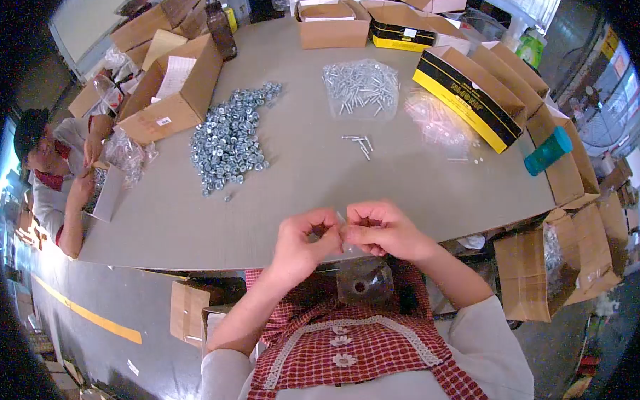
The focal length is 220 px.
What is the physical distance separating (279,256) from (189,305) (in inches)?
34.85

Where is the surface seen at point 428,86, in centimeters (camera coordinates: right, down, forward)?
(26.9, -28.5, 44.0)

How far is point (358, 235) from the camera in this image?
0.275m

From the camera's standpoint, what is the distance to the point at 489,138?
1.254 feet

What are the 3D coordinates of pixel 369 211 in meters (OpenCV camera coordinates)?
(0.065, 0.015, 0.282)

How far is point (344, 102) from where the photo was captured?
464 millimetres

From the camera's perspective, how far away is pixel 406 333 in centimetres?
23.3

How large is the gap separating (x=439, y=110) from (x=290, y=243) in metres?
0.442

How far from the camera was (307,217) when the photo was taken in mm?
286

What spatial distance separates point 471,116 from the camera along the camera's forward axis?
1.292 feet

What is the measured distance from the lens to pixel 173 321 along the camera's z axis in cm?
75.9

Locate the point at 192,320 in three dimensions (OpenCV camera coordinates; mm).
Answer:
(-606, 562, 772)

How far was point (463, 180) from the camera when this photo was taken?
1.268 ft

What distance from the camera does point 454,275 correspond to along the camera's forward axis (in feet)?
0.964
